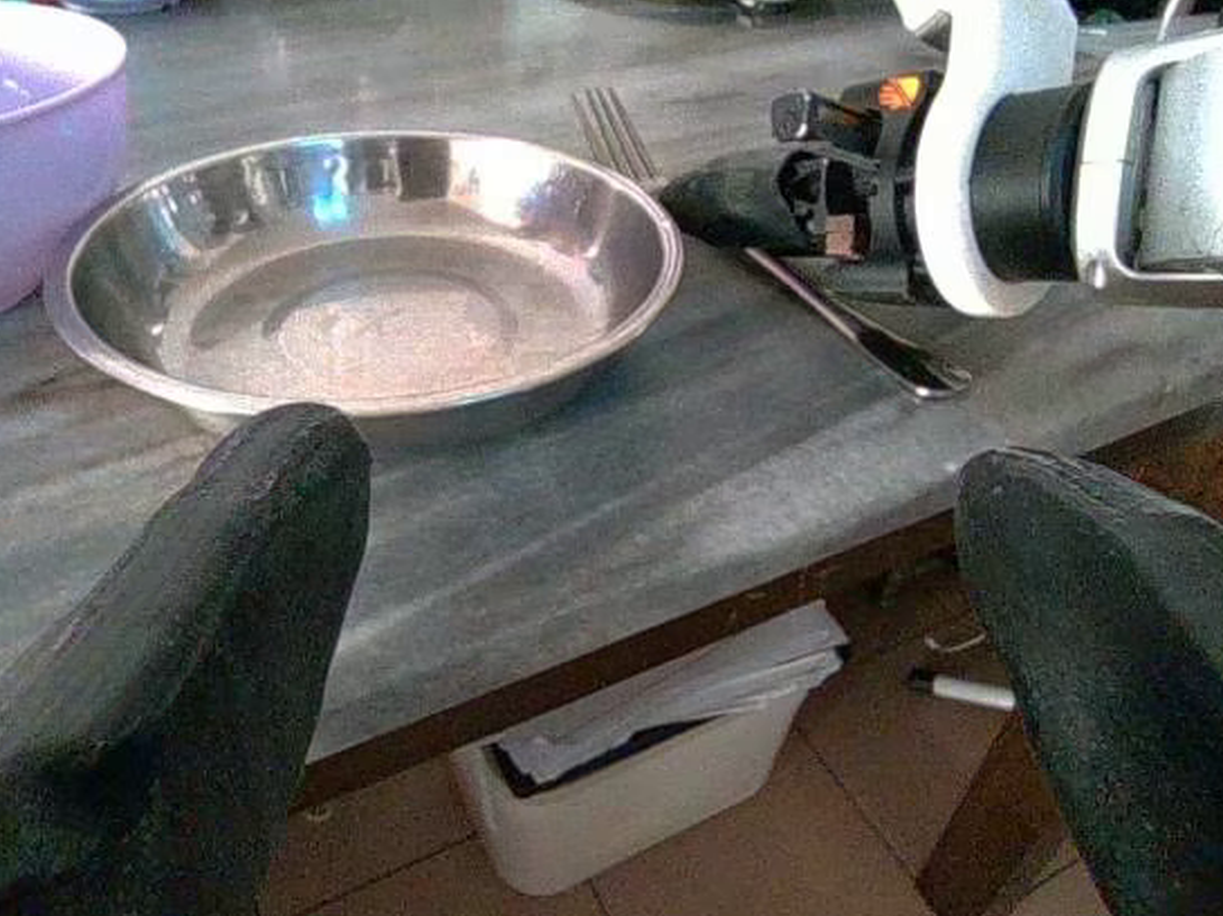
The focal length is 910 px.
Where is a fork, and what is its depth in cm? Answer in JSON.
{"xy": [609, 131], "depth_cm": 39.3}
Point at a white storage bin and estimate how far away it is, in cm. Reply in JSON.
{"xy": [705, 764], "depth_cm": 78.9}
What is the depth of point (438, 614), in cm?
17.9
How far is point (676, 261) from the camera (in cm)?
24.0
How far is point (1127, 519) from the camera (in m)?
0.08
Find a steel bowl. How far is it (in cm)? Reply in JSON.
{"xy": [436, 286], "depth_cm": 26.9}
